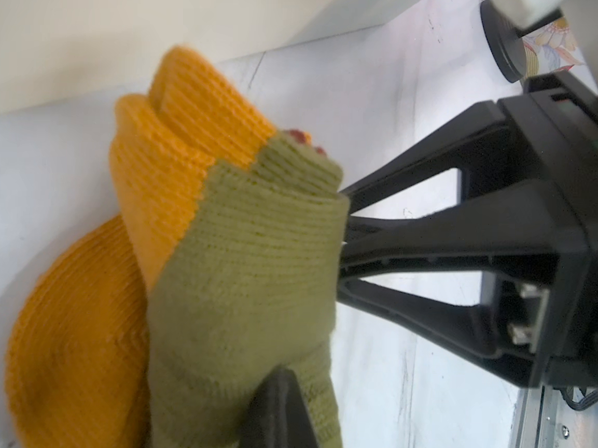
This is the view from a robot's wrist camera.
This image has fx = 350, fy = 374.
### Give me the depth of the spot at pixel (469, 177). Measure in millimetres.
134

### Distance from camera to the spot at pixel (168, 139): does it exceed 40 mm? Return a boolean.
True

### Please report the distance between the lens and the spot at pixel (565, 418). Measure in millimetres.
368

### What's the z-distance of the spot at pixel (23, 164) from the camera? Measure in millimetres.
91

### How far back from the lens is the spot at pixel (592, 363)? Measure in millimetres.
108

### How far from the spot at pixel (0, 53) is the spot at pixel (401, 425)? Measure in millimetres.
211

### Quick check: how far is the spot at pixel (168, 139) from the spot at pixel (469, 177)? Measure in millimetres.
111

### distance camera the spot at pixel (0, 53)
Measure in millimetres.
65

